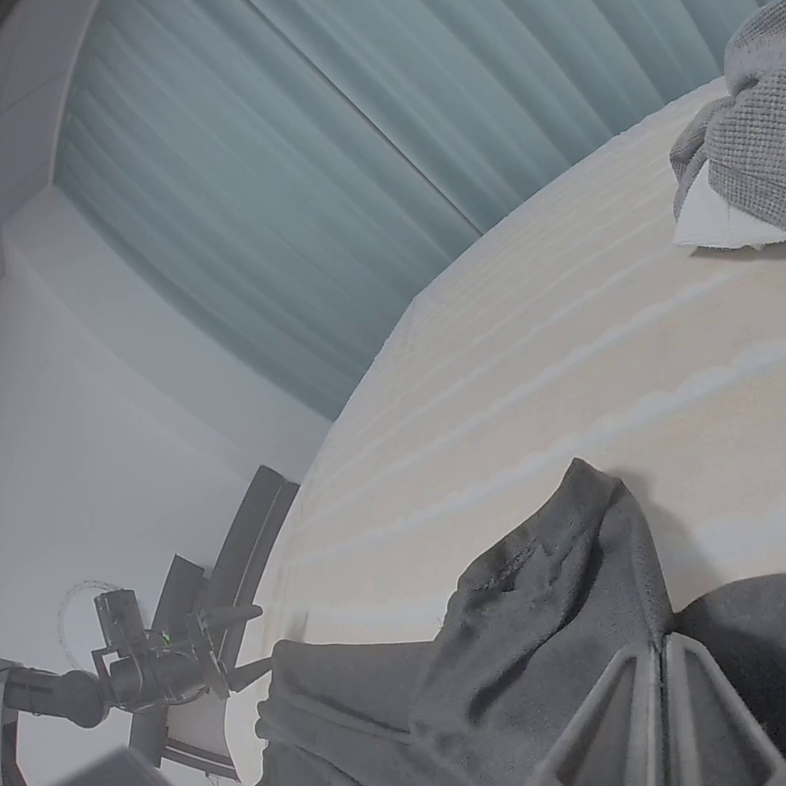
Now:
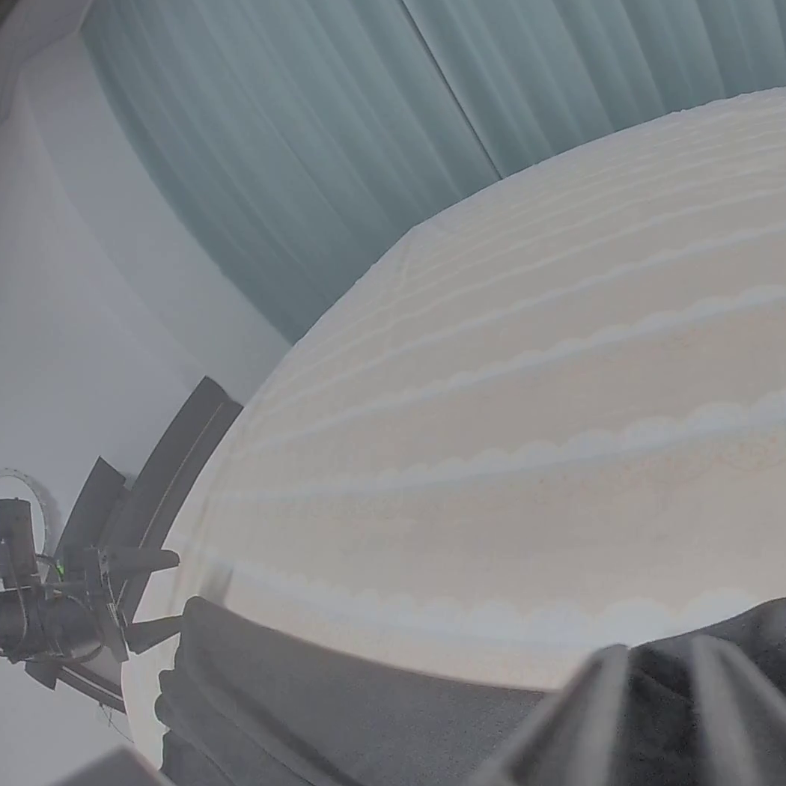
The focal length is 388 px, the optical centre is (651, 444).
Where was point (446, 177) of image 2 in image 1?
[433, 245]
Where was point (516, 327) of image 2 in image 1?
[470, 394]
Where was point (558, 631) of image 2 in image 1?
hidden
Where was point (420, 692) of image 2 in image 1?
[412, 654]
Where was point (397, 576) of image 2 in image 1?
[404, 587]
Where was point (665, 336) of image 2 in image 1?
[548, 387]
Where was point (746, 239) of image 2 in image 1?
[615, 283]
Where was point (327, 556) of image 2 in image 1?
[366, 586]
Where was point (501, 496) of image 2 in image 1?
[455, 523]
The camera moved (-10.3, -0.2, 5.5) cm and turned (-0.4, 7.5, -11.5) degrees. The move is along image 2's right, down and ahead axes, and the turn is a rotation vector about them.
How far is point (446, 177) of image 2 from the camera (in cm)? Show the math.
In image 1: (433, 245)
Lens distortion: too large to triangulate
Depth ~ 113.6 cm
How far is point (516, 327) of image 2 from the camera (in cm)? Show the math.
In image 1: (470, 394)
Lens distortion: too large to triangulate
Depth ~ 26.7 cm
